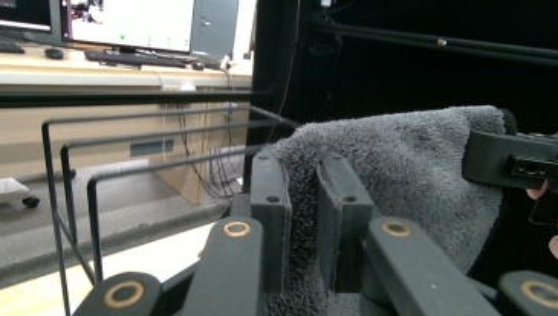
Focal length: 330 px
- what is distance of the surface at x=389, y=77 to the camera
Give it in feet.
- About 4.3 ft
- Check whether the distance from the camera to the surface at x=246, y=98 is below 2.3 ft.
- Nope
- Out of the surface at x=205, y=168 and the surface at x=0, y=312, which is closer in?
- The surface at x=0, y=312
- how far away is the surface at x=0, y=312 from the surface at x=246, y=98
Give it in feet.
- About 3.7 ft
